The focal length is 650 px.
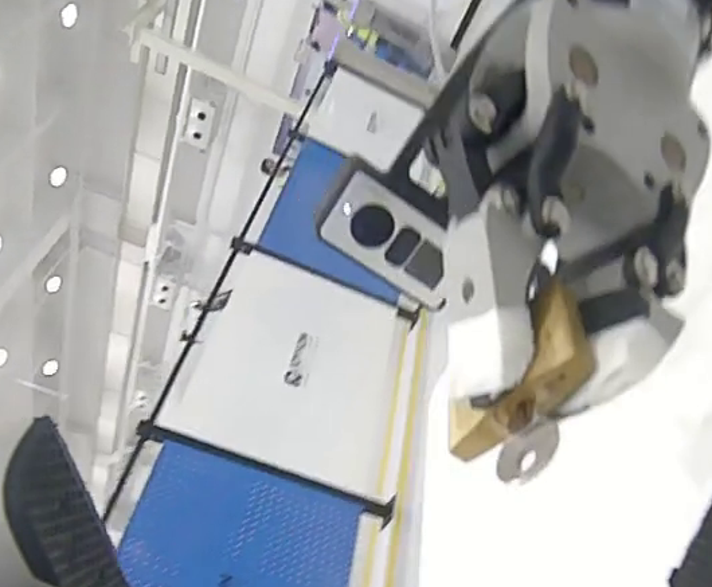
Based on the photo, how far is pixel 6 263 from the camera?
596.4 cm

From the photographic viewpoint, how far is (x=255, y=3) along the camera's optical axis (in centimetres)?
611.8

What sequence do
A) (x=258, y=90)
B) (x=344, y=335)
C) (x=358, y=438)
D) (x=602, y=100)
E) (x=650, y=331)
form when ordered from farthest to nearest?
1. (x=258, y=90)
2. (x=344, y=335)
3. (x=358, y=438)
4. (x=602, y=100)
5. (x=650, y=331)

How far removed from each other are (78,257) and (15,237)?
758mm

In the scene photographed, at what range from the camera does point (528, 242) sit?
16.5 cm

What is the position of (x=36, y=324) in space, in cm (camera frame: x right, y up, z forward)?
(-309.0, -30.5, 649.0)

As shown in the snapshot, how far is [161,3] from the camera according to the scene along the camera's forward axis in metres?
6.099

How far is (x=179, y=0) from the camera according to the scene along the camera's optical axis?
617.8 centimetres

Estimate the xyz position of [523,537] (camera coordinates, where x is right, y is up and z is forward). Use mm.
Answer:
(128, -185, 464)

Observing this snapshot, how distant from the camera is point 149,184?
669.3 centimetres

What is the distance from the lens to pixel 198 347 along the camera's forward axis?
2.998m

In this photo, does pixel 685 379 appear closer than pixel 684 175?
No

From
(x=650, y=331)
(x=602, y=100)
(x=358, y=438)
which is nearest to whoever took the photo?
(x=650, y=331)

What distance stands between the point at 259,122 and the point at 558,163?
20.840 ft

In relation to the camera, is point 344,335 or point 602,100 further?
point 344,335

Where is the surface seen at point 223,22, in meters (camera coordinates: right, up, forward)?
(-1.118, 2.276, 6.168)

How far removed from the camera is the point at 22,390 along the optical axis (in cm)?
651.2

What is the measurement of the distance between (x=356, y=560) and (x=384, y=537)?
0.173m

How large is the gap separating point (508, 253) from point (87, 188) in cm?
703.2

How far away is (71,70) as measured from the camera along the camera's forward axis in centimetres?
614.3

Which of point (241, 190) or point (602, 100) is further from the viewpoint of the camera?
point (241, 190)

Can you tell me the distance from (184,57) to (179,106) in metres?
0.423

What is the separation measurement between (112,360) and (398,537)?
195.86 inches
